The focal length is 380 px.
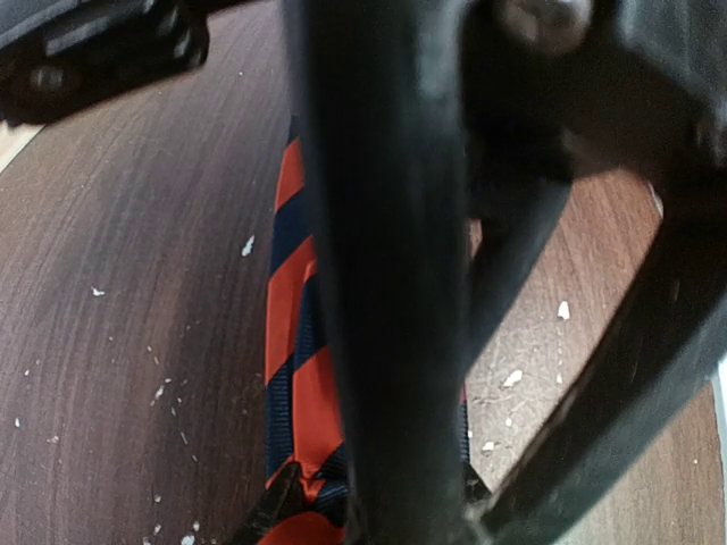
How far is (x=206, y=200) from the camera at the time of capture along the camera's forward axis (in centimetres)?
14.9

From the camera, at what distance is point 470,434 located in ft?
0.34

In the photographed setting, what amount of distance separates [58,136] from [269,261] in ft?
0.68

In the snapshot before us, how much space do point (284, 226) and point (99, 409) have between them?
0.314ft

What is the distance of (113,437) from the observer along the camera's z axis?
0.10 meters

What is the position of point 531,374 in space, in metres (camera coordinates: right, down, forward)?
(0.050, 0.029, 0.113)

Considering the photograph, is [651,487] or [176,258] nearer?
[651,487]

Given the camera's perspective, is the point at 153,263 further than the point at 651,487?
Yes

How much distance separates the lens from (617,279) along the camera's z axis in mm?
129

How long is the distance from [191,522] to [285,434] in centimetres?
4.3

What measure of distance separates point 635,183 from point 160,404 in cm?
22.4

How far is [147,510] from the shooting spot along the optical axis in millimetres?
92

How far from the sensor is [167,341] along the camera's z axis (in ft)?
0.39

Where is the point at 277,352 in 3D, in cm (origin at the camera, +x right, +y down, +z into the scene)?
(-2.9, 2.1, 11.3)

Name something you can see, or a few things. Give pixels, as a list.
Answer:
- tie (298, 375)

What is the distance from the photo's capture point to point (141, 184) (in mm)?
156

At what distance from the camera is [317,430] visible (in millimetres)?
98

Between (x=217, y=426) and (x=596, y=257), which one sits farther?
(x=596, y=257)
